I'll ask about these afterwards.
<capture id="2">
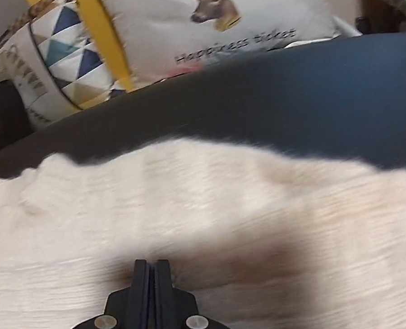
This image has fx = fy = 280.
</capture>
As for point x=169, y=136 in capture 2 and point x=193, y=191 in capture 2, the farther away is point x=169, y=136 in capture 2.
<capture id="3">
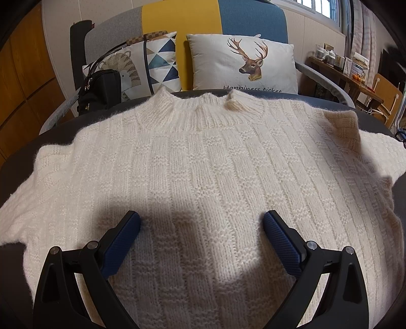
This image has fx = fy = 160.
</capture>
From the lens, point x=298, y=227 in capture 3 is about 0.095 meters away.
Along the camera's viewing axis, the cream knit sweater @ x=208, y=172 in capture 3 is 0.131 meters out.
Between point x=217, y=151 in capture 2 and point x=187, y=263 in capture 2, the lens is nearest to point x=187, y=263 in capture 2.
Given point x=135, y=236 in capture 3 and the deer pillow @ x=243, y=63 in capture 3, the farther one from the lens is the deer pillow @ x=243, y=63 in capture 3.
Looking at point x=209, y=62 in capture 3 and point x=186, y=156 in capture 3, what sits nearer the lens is point x=186, y=156 in capture 3.
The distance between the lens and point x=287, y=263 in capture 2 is 0.101 meters.
